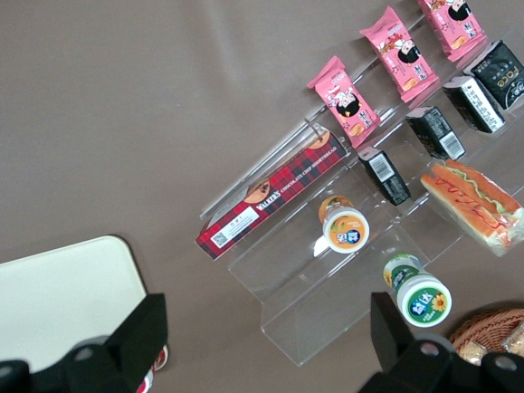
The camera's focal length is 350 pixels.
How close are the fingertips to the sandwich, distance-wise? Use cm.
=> Close to 28.7 cm.
